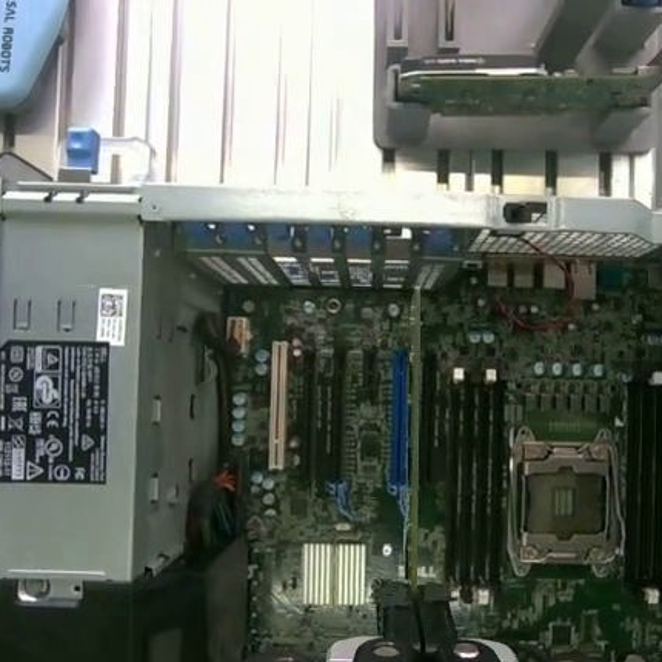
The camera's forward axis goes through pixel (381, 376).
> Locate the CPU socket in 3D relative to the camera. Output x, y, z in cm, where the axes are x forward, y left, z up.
(42.0, -12.7, -8.8)
